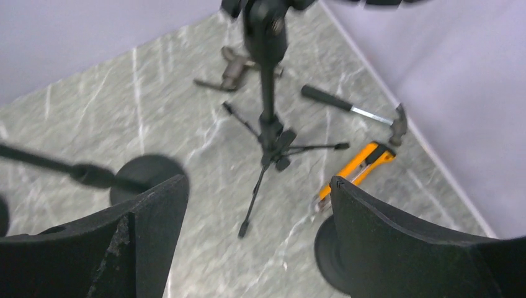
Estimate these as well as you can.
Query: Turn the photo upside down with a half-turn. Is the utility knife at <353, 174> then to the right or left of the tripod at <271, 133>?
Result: Left.
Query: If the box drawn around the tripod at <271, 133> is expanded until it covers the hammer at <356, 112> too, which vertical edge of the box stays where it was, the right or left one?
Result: Left.
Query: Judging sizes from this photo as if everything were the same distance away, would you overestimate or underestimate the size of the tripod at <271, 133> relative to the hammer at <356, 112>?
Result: Overestimate.
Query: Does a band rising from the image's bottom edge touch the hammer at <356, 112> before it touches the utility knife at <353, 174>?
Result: No.
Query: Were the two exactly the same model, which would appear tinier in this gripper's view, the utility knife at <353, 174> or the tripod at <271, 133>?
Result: The utility knife.
